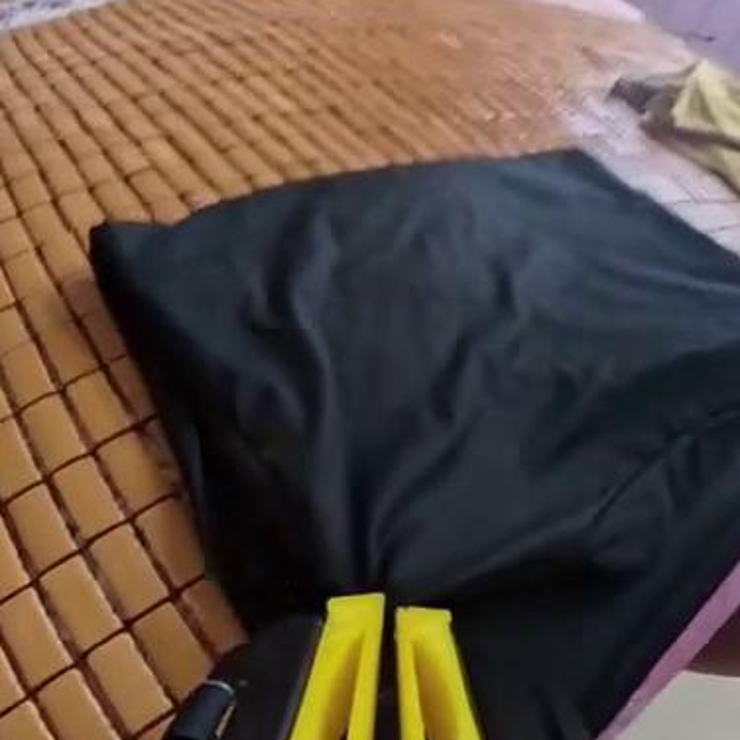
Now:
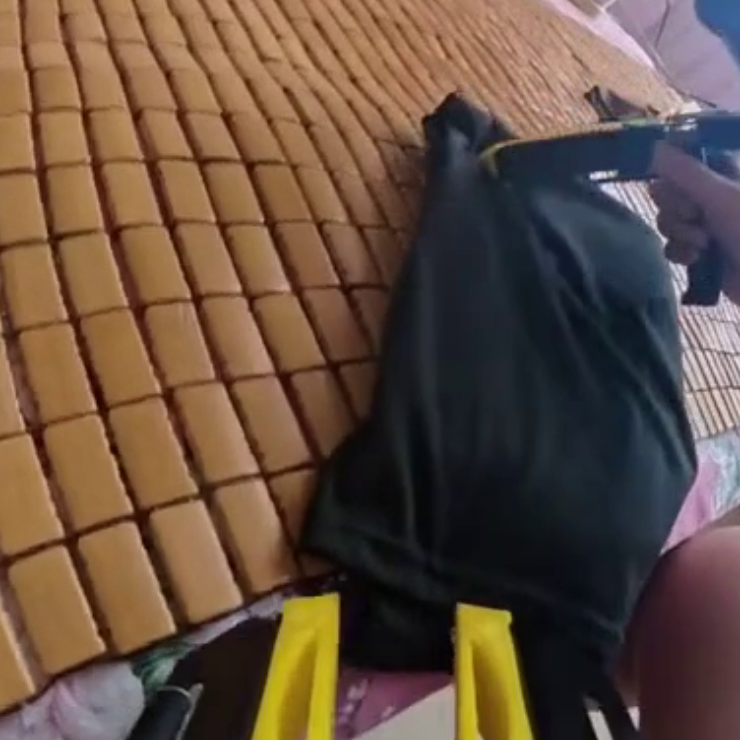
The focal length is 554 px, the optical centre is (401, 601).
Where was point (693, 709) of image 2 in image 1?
out of view
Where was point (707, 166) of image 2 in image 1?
moved
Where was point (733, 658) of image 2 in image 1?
out of view
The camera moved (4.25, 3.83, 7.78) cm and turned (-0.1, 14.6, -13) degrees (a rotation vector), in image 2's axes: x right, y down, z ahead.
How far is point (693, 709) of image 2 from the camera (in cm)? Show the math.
Same point in image 1: out of view, so can't triangulate
Depth ≈ 32.8 cm
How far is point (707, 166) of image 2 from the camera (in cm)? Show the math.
Same point in image 1: it moved, so can't triangulate
Depth ≈ 22.7 cm
